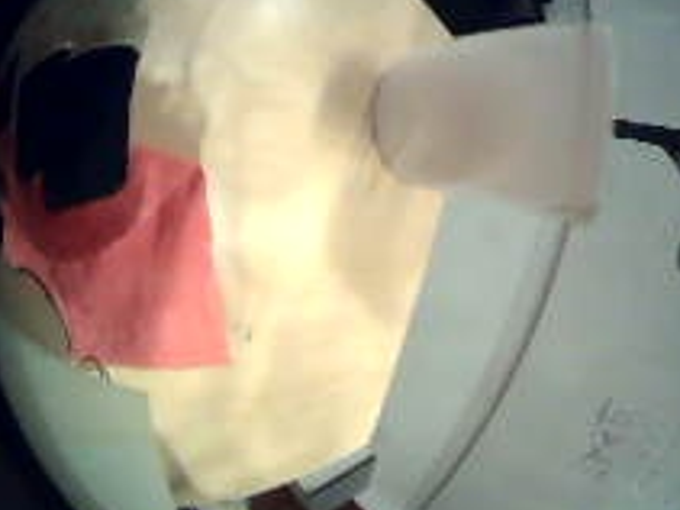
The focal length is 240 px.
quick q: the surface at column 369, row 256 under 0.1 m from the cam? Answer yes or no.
No.

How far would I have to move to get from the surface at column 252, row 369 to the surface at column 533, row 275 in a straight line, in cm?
72.0

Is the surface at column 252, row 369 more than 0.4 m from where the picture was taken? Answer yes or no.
No.

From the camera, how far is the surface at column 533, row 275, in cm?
55.9

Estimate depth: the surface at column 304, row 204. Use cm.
22.7

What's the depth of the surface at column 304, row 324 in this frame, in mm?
274

